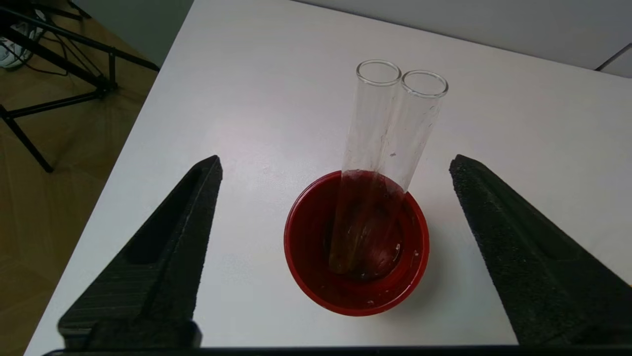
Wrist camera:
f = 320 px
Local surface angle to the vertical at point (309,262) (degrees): 7°
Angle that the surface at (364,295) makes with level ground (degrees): 83°
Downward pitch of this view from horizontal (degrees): 75°
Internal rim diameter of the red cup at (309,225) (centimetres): 7.3 cm
